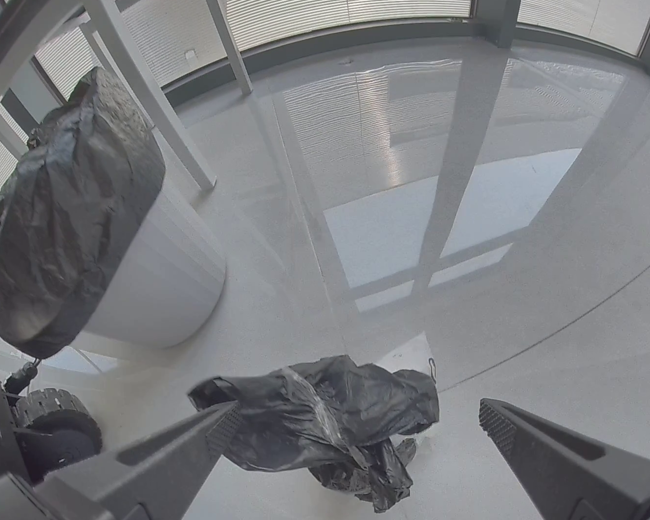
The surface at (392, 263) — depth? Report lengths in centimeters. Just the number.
30.3
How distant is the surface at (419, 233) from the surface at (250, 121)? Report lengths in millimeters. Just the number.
469
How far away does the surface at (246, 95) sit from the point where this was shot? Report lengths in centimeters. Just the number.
62.6
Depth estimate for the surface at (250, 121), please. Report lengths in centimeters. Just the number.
54.3
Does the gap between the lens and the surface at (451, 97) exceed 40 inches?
no
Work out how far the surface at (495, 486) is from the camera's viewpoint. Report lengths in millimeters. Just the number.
160
